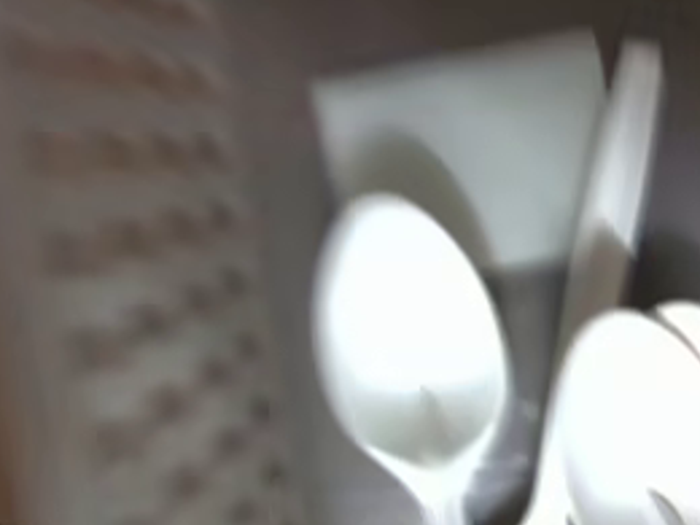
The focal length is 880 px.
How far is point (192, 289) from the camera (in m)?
0.199
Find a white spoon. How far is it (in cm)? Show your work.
Pixel: (407, 329)
Endpoints: (341, 421), (502, 341)
Size in pixels = sqrt((502 - 341)^2 + (421 - 341)^2) = 180 px
Physical size ≈ 4.0 cm
Depth = focal length * physical size / size in pixels = 880 * 4.0 / 180 = 19.6 cm
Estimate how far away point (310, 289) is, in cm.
19.6
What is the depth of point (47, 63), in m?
0.194
